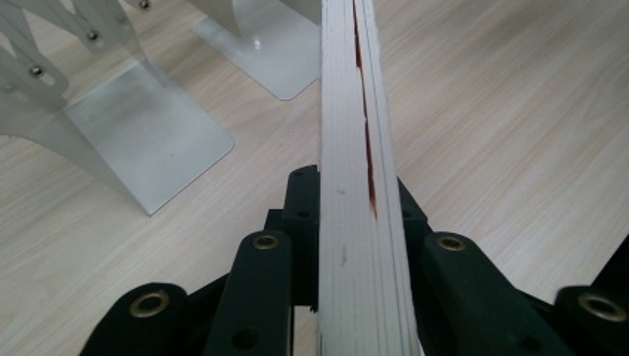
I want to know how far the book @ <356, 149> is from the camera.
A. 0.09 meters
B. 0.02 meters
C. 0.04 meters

A

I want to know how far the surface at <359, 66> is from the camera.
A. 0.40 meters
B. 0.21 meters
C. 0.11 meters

C

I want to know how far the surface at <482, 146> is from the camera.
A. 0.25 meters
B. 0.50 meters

A

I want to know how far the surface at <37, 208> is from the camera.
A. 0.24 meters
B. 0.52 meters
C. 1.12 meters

A

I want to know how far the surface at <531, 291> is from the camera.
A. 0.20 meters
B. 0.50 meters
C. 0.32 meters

A

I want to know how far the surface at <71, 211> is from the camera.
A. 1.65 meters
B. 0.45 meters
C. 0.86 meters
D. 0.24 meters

D

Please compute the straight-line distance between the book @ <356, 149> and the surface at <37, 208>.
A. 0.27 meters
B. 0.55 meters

A

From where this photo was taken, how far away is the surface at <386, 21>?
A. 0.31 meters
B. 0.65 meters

A

